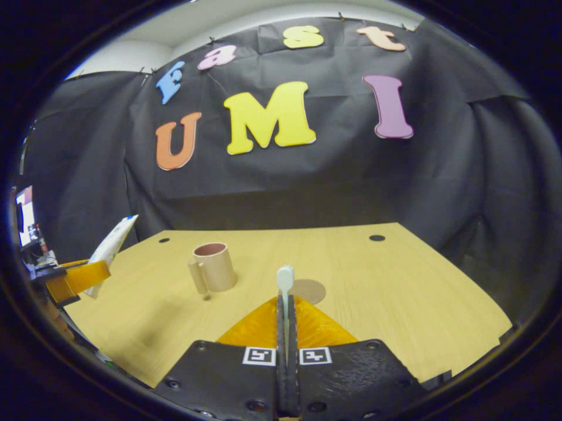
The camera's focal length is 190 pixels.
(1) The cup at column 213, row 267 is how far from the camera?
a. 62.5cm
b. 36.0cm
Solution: b
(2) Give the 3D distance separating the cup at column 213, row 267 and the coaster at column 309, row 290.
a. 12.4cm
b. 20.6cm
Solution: b
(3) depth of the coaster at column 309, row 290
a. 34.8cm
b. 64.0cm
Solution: a
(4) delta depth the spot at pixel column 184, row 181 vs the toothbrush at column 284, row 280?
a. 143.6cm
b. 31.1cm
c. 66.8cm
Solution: c
